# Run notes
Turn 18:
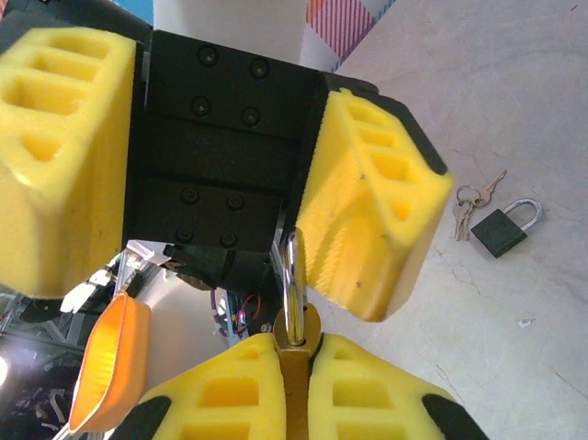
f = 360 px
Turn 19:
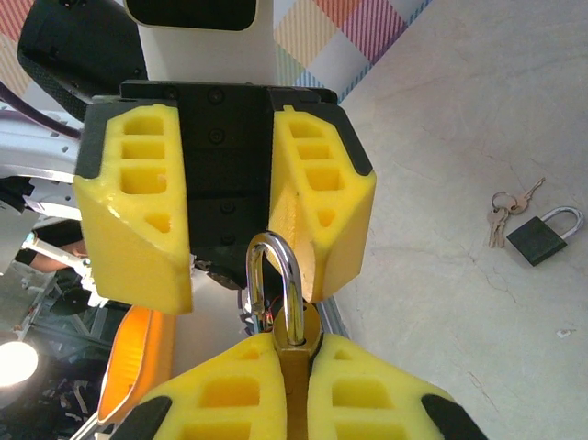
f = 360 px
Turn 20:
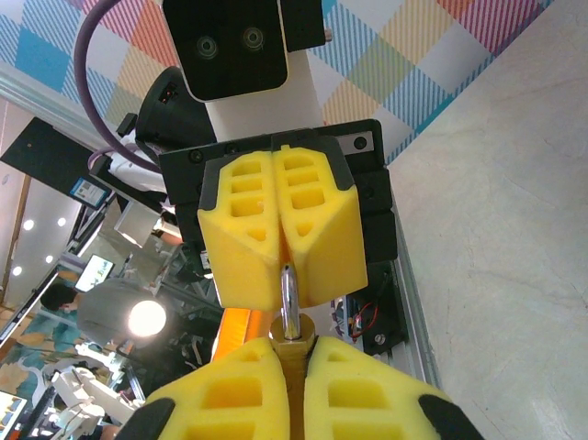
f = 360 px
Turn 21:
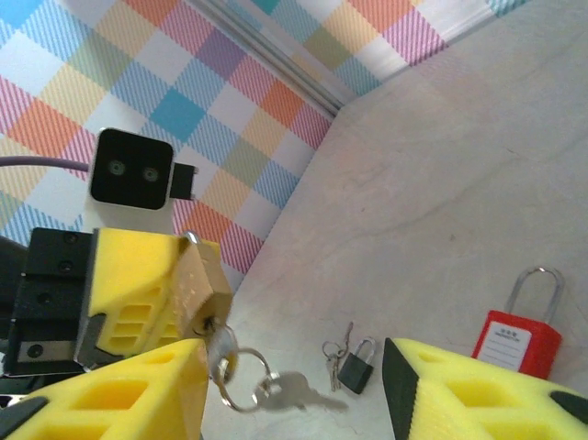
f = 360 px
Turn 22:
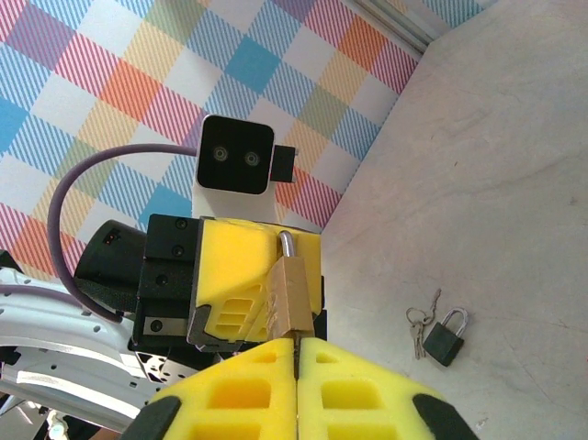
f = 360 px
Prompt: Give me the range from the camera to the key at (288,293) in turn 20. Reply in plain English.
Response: The camera's distance to the key at (288,293) in turn 20 comes out to 8.6 cm.

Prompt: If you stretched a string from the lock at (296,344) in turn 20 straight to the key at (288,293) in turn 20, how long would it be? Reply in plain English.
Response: The actual distance between the lock at (296,344) in turn 20 and the key at (288,293) in turn 20 is close to 1.2 cm.

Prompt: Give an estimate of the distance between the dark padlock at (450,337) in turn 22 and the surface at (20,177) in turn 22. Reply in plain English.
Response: The distance separating the dark padlock at (450,337) in turn 22 and the surface at (20,177) in turn 22 is roughly 76.5 cm.

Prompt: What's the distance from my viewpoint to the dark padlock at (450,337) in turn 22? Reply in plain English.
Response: Measured from the camera, the dark padlock at (450,337) in turn 22 is 31.2 cm away.

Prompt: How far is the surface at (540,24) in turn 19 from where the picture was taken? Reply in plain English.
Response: From the lens, the surface at (540,24) in turn 19 is about 39.0 cm away.

